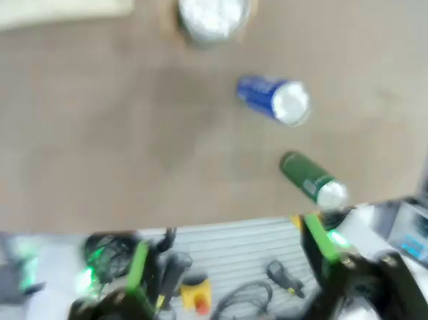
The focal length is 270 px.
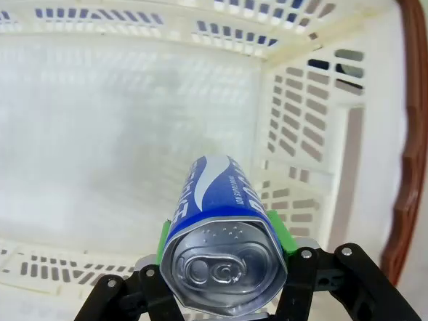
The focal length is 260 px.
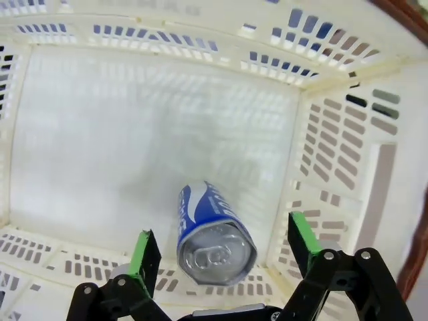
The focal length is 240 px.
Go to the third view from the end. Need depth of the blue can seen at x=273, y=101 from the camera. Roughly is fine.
roughly 29 centimetres
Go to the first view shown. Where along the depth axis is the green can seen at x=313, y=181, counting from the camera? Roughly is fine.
roughly 38 centimetres
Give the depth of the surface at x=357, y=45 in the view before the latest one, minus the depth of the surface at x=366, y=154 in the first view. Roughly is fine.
-39 centimetres
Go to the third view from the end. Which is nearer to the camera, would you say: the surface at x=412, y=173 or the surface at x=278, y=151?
the surface at x=278, y=151
